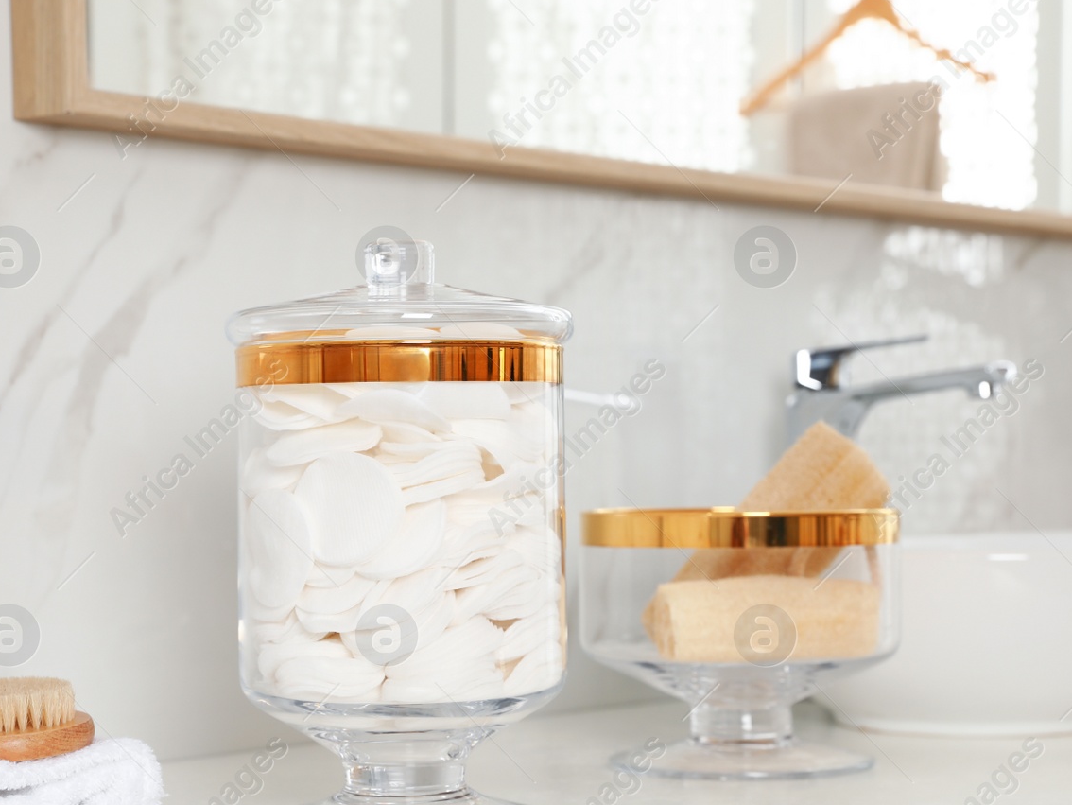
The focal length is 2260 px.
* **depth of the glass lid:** 40.8 inches
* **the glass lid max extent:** 6.1 inches
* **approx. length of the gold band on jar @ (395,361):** 5.8 inches
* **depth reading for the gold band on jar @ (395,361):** 40.1 inches
